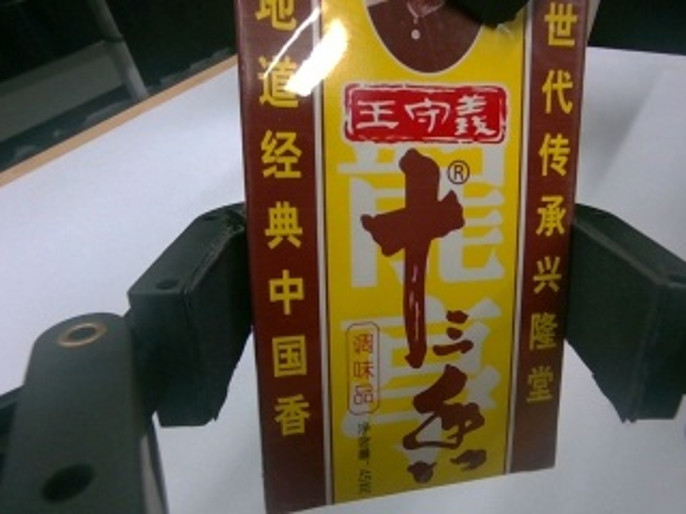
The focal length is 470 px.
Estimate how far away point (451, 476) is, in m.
0.099
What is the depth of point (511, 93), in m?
0.086
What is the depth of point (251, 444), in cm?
18.9
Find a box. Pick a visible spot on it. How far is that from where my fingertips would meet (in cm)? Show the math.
Where the fingertips would meet: at (393, 237), depth ≈ 10.8 cm
Box: at (412, 103), depth ≈ 8.4 cm
Forward = object depth - fingertip depth = 8.4 - 10.8 = -2.4 cm
Right of the fingertips ≈ 0.2 cm
Down from the fingertips ≈ -2.3 cm
Straight-line distance = √(forward² + right² + down²) = √((-2.4)² + 0.2² + (-2.3)²) = 3.3 cm
